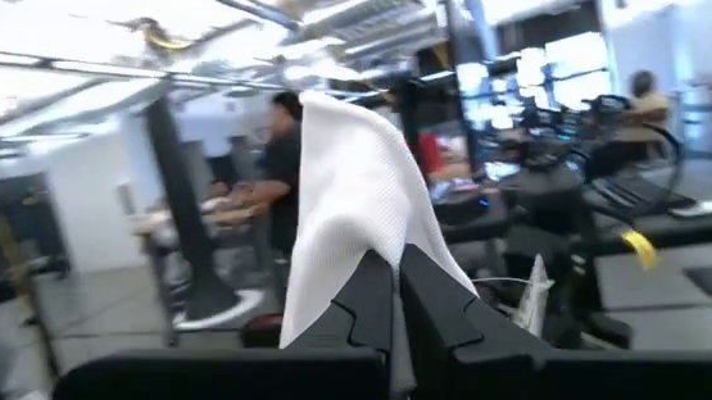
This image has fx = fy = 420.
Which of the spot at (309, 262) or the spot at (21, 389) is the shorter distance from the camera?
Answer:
the spot at (309, 262)
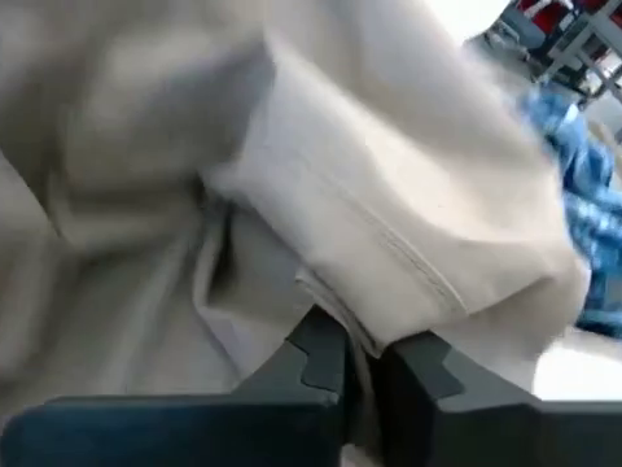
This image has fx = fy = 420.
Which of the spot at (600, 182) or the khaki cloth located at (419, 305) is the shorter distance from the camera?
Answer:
the khaki cloth located at (419, 305)
